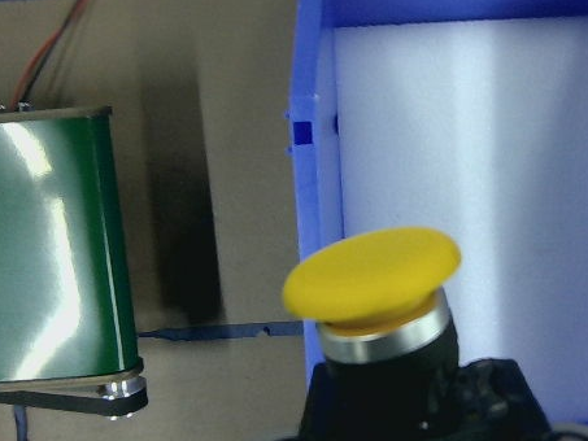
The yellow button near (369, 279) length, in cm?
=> Around 4.4cm.
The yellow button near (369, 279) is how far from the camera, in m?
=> Around 0.140m.
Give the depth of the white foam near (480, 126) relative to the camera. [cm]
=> Around 37.1cm.
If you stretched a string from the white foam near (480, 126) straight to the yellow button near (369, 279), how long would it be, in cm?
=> Around 24.8cm.
